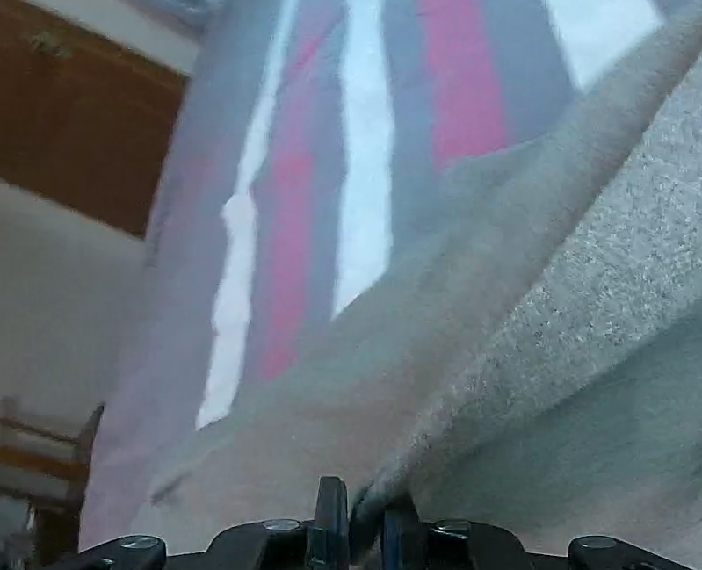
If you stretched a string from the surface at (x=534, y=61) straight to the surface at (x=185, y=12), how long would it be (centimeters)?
150.1 centimeters
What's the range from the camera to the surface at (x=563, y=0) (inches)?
13.4 inches
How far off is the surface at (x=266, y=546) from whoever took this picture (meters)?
0.089 meters
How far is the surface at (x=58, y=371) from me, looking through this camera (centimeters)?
227.0 centimeters
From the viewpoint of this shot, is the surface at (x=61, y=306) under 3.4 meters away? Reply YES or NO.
YES
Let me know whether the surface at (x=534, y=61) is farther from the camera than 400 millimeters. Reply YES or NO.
NO
